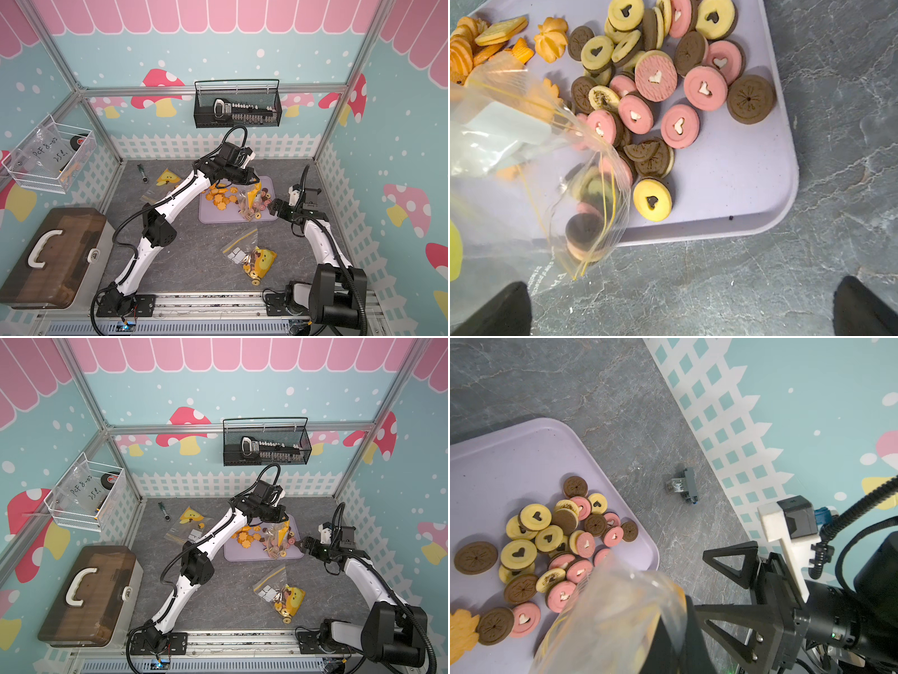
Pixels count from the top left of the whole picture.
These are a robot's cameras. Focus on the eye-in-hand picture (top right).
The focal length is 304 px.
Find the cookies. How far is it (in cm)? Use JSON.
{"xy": [663, 75], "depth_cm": 22.4}
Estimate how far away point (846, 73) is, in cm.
18.4
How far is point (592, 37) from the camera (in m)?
0.277
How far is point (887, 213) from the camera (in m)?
0.167
